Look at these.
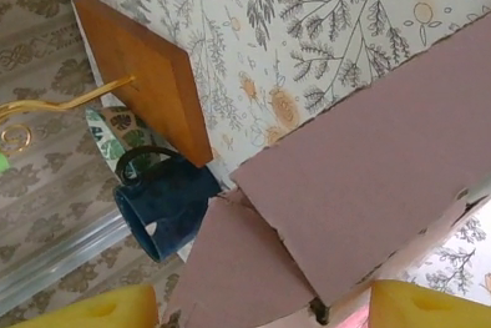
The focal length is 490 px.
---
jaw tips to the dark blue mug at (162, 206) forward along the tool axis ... 31.9 cm
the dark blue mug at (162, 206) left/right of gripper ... left
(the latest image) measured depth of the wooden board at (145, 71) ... 45.4 cm
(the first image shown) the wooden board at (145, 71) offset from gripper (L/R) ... left: 10.5 cm
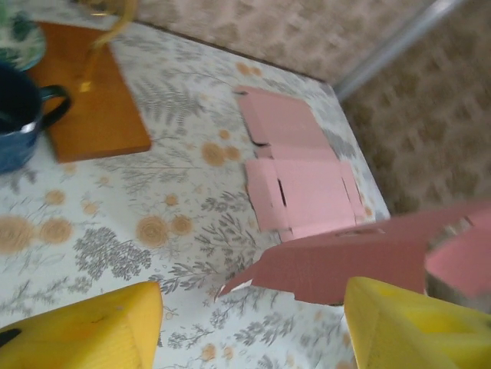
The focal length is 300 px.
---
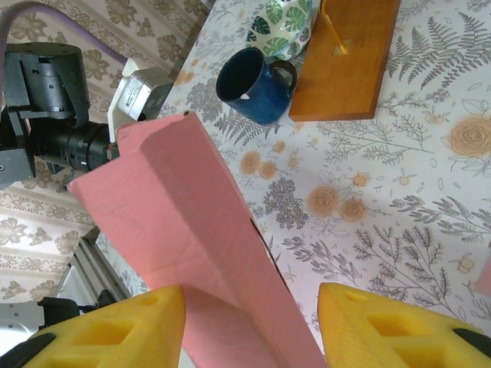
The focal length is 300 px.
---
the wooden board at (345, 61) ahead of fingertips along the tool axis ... 36.9 cm
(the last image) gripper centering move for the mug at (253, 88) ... right: 0.9 cm and up: 1.7 cm
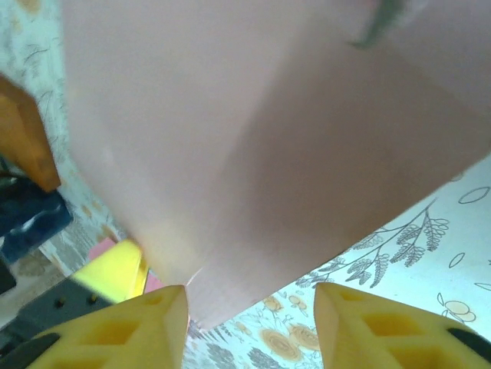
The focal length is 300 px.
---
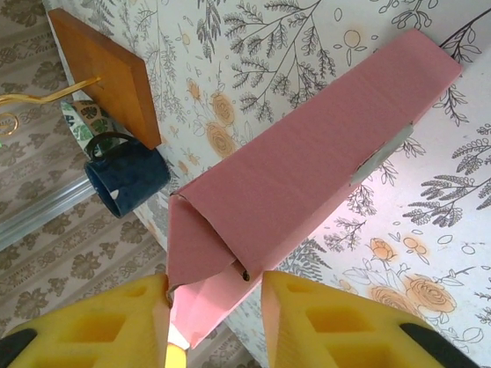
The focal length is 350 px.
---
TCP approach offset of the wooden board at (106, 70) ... 34.8 cm
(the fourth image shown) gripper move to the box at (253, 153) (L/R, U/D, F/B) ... right: 0.1 cm, up: 3.9 cm and forward: 2.4 cm
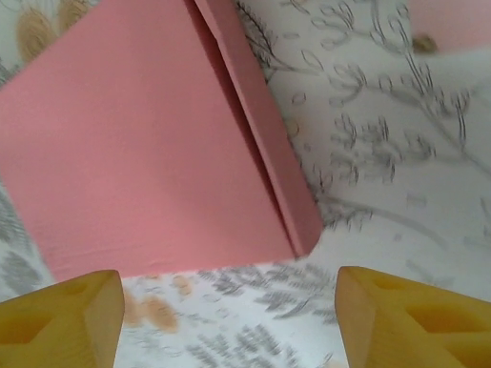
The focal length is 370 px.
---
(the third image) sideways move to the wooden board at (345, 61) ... right: 13.5 cm
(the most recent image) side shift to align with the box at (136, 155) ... left: 4.3 cm
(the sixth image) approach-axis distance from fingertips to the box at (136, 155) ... 8.8 cm
